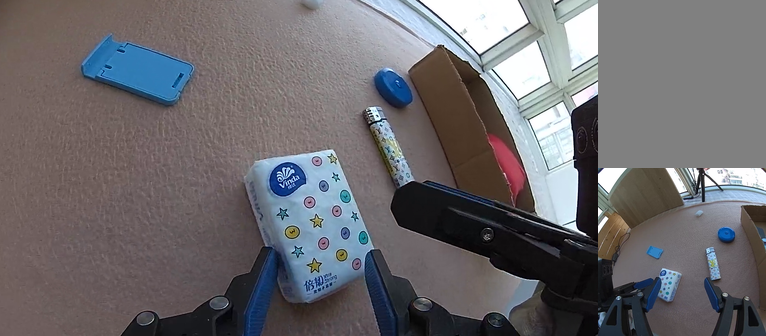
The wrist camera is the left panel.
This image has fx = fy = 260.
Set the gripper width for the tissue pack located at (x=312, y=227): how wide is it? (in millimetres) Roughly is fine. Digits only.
55
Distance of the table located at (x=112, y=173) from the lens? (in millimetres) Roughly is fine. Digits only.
102
